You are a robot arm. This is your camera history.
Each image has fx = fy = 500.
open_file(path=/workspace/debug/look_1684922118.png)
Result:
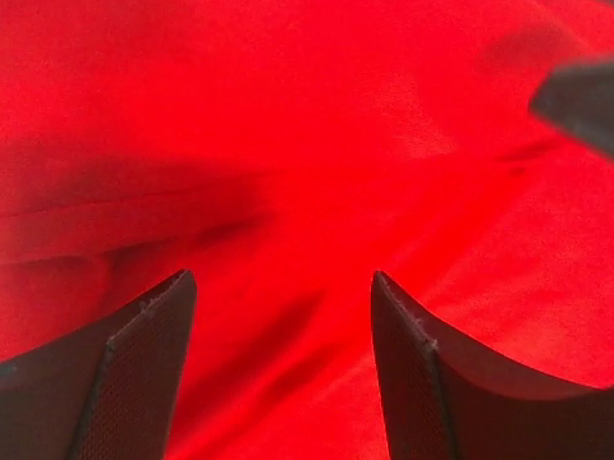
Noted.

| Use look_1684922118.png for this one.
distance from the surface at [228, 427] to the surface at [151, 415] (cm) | 7.6 |
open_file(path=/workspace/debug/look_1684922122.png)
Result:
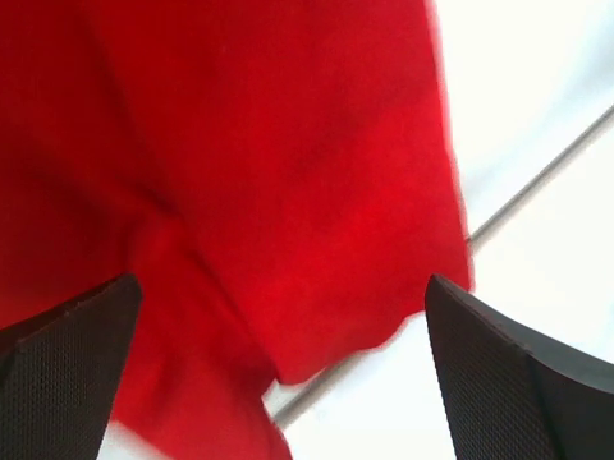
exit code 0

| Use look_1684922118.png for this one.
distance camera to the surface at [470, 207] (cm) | 21.7 |
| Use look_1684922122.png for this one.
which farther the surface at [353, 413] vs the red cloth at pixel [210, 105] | surface at [353, 413] |
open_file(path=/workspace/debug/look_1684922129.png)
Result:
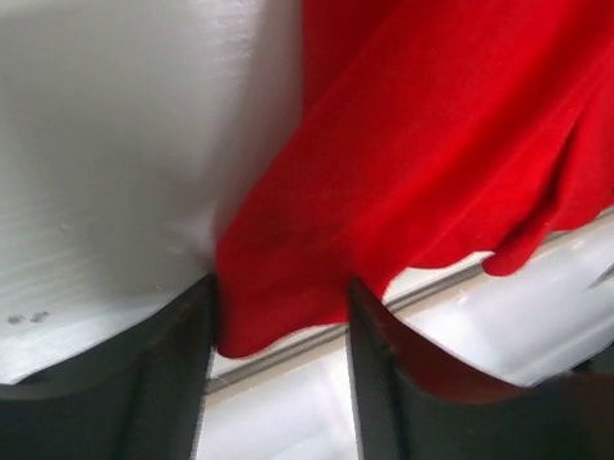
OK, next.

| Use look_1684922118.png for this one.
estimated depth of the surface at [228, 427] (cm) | 17.7 |
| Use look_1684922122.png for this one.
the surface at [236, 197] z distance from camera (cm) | 18.3 |
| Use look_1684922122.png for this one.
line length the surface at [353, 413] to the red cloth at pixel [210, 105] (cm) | 23.0 |
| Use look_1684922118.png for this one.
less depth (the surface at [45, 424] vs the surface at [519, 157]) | surface at [45, 424] |
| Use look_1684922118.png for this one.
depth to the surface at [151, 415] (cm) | 10.8 |
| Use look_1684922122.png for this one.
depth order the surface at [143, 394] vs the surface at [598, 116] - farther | surface at [598, 116] |
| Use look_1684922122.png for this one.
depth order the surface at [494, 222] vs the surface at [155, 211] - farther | surface at [494, 222] |
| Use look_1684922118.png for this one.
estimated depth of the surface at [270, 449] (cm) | 18.9 |
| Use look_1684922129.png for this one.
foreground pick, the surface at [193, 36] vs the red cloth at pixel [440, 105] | surface at [193, 36] |
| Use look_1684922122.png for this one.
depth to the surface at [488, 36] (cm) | 21.3 |
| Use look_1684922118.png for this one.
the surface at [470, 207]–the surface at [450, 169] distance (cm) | 2.6 |
